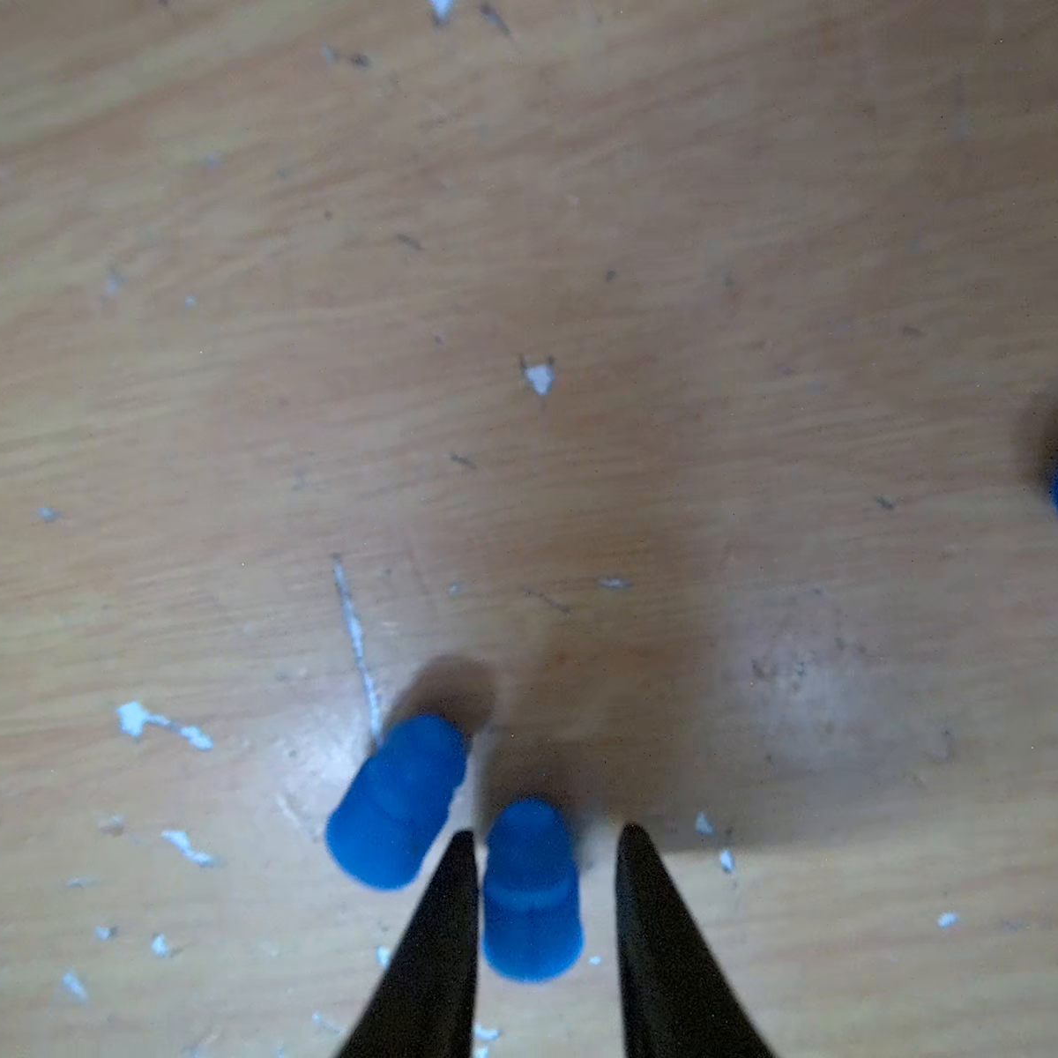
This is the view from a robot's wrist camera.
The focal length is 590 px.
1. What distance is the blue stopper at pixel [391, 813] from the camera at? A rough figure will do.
about 8cm
